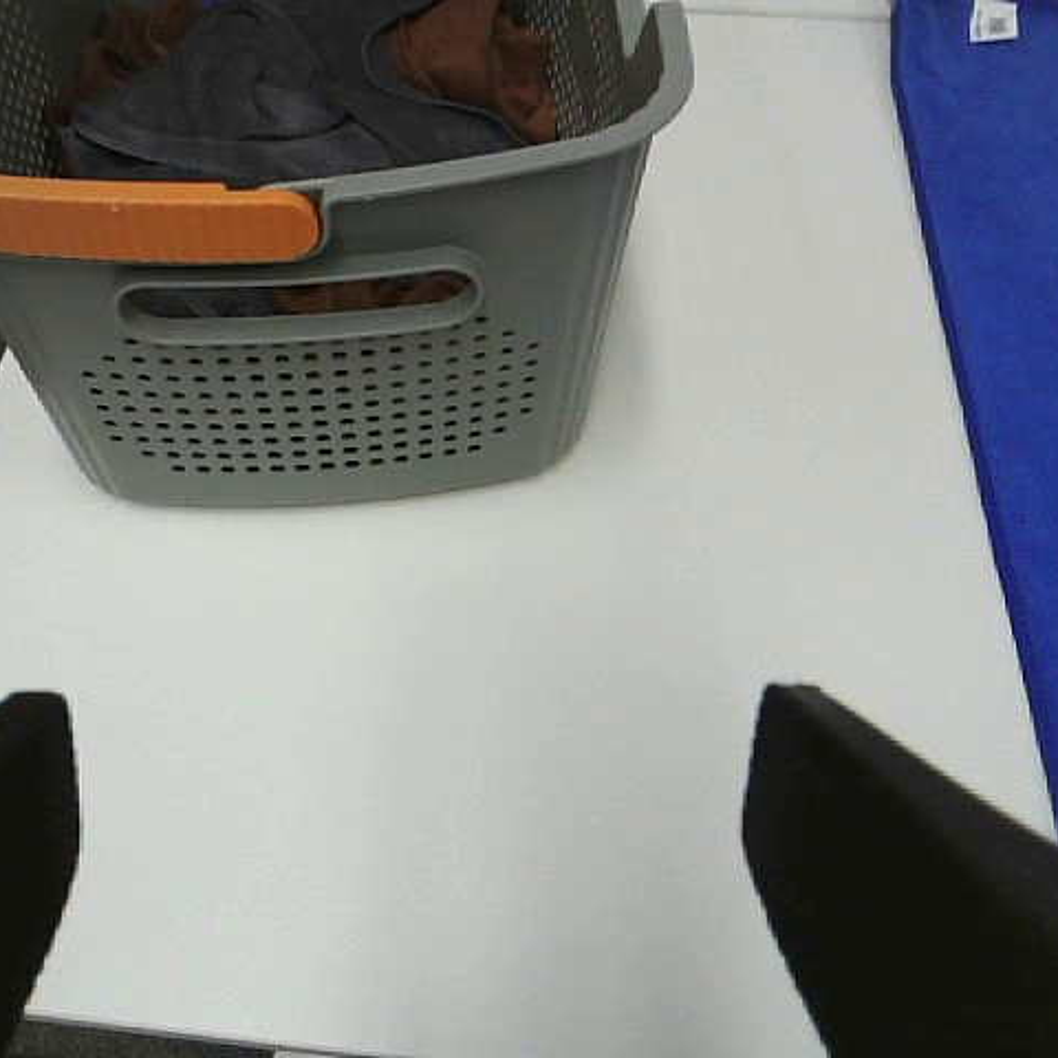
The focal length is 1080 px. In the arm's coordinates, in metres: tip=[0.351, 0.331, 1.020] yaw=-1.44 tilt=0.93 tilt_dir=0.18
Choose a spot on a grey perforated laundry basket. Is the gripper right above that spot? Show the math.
Grey perforated laundry basket: pixel (450, 395)
Spot straight below the gripper: (446, 1042)
Gap right in the picture ≈ 0.005 m
Gap up in the picture ≈ 0.213 m
Picture right, in the arm's axes = (cos(yaw), sin(yaw)) = (cos(-1.44), sin(-1.44)) = (0.130, -0.991)
Picture up, in the arm's axes = (-sin(yaw), cos(yaw)) = (0.991, 0.130)
Move = gap right × picture right + gap up × picture up = 0.005 × (0.130, -0.991) + 0.213 × (0.991, 0.130) = (0.212, 0.023) m
New position = tip + move = (0.351, 0.331) + (0.212, 0.023) = (0.563, 0.354) m
Distance to move = √(0.212² + 0.023²) = 0.213 m
Lined up (within 0.02 m)? 0.213 ≥ 0.02, so no
